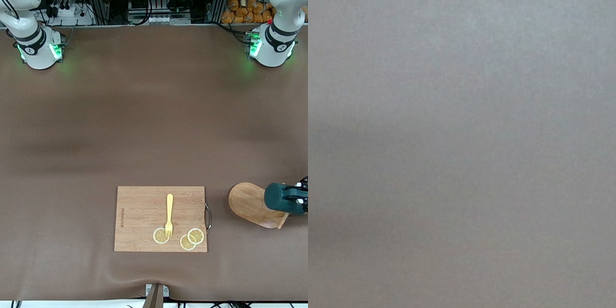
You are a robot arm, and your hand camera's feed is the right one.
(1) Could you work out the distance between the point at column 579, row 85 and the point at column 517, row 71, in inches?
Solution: The vector from the point at column 579, row 85 to the point at column 517, row 71 has a length of 2.4 inches.
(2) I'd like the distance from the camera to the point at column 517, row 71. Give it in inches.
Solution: The estimated depth of the point at column 517, row 71 from the camera is 23.3 inches.
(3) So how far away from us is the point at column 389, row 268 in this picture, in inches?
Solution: In camera coordinates, the point at column 389, row 268 has a depth of 24.1 inches.
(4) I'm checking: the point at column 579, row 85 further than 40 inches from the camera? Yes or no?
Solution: No
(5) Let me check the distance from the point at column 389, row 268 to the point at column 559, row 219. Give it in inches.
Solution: Between the point at column 389, row 268 and the point at column 559, row 219, the distance is 7.1 inches.
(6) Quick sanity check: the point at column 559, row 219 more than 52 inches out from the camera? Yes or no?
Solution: No
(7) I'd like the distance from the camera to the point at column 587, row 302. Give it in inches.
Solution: Measured from the camera, the point at column 587, row 302 is 25.0 inches away.
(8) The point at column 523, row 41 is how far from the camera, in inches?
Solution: In camera coordinates, the point at column 523, row 41 has a depth of 23.2 inches.
